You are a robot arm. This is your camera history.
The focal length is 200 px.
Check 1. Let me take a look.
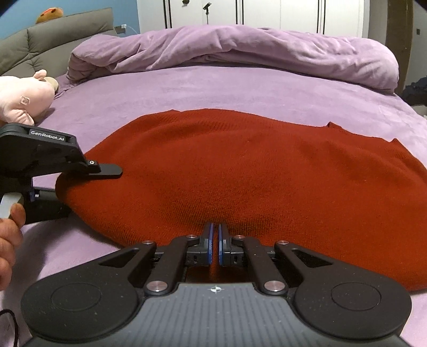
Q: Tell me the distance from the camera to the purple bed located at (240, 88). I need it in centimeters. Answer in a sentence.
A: Its depth is about 44 centimeters.
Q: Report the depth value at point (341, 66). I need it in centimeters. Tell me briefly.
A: 51 centimeters, roughly.
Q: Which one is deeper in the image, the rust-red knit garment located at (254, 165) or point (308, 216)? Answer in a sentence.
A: That would be the rust-red knit garment located at (254, 165).
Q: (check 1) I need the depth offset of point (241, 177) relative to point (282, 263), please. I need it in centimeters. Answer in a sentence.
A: My estimate is 8 centimeters.
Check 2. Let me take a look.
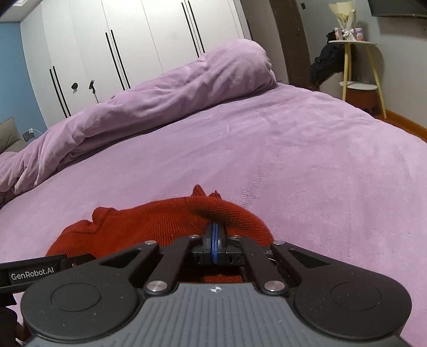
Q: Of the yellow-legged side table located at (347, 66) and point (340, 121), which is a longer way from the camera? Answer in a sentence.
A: The yellow-legged side table located at (347, 66) sits farther back.
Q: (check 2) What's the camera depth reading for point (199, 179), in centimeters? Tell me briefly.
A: 25 centimeters, roughly.
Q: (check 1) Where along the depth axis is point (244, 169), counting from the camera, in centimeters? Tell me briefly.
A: 17 centimeters from the camera.
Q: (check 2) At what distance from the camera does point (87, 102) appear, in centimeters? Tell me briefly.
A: 164 centimeters.
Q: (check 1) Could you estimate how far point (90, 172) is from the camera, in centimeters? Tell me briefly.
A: Around 17 centimeters.
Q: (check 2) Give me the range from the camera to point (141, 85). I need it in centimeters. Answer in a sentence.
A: The camera is 61 centimeters from point (141, 85).
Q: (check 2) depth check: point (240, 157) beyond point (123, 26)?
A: No.
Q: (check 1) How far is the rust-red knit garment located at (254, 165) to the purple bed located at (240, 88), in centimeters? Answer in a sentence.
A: The distance is about 33 centimeters.
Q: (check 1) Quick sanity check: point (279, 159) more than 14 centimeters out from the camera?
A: Yes.
